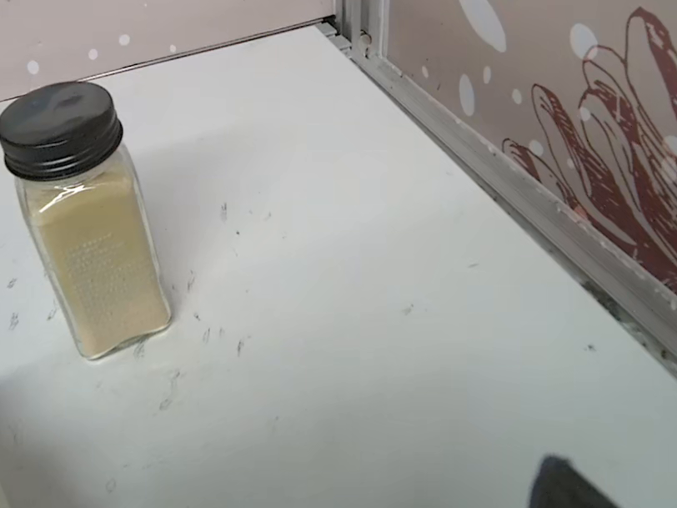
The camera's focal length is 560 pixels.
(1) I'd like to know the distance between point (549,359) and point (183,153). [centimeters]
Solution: approx. 22.6 cm
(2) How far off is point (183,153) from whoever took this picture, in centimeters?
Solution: approx. 34.5 cm
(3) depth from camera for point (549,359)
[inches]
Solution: approx. 10.0 in
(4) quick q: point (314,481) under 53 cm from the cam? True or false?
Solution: true
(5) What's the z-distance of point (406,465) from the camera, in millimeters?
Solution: approx. 222 mm
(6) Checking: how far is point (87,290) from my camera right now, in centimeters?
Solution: approx. 21.4 cm
